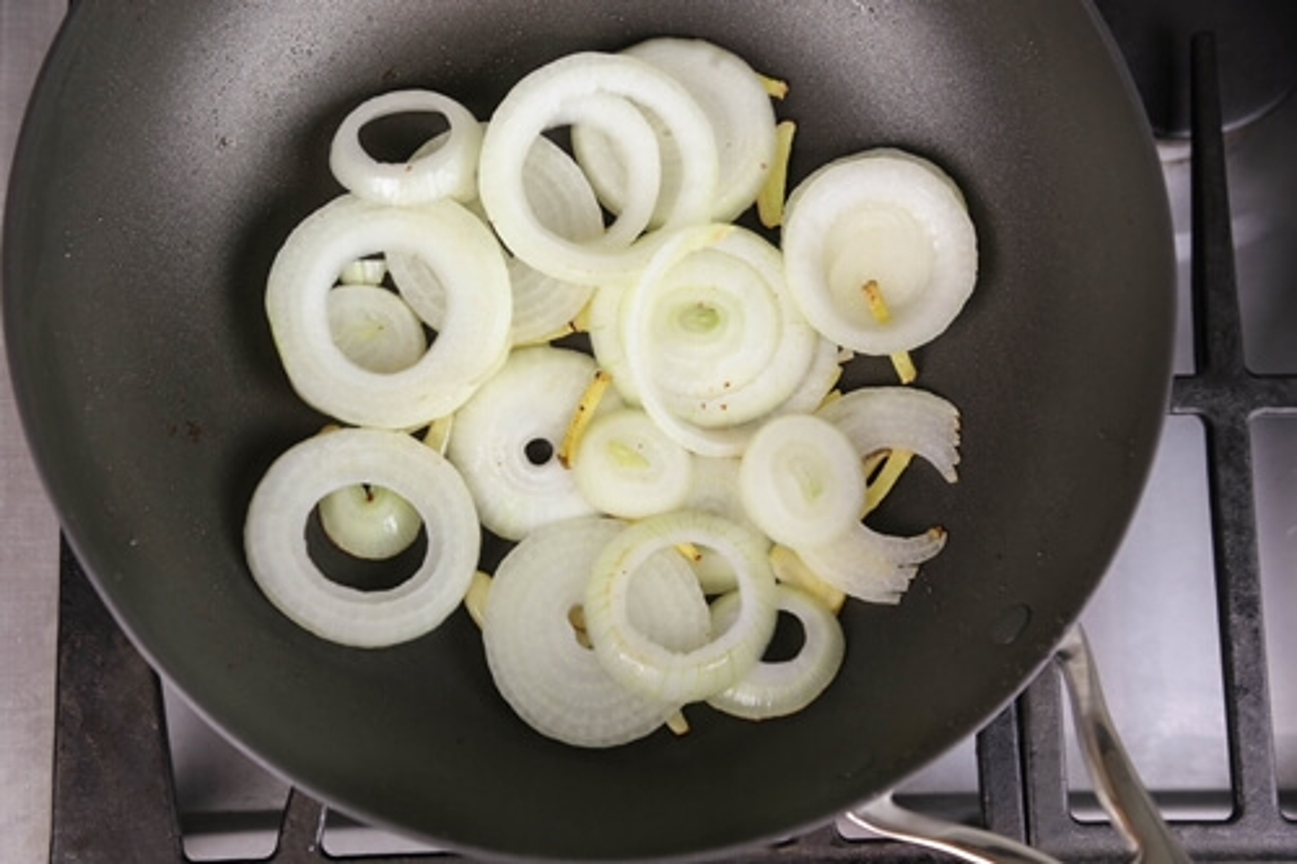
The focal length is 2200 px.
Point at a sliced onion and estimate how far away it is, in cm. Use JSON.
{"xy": [452, 341], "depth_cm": 62.7}
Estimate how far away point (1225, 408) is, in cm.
65.6
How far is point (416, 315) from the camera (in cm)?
64.7
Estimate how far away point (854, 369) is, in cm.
65.4
